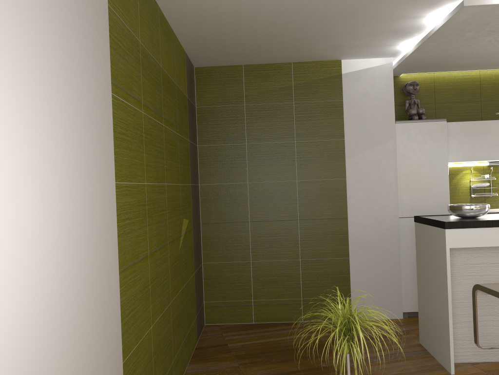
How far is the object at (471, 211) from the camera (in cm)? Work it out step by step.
Edges: (448, 210), (489, 210)
True span ≈ 33.8 cm
Apparent span = 489 − 448 = 41 px
Focal length ≈ 430 px
Depth = focal length × true span ÷ apparent span = 430 × 33.8 ÷ 41 = 354.5 cm
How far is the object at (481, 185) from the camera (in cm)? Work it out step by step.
Edges: (471, 186), (489, 184)
True span ≈ 21.1 cm
Apparent span = √((489 − 471)² + (186 − 184)²) = 18 px
Depth = focal length × true span ÷ apparent span = 430 × 21.1 ÷ 18 = 504.1 cm
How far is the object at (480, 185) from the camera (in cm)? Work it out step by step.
Edges: (471, 186), (489, 184)
True span ≈ 21.3 cm
Apparent span = √((489 − 471)² + (186 − 184)²) = 18 px
Depth = focal length × true span ÷ apparent span = 430 × 21.3 ÷ 18 = 508.8 cm
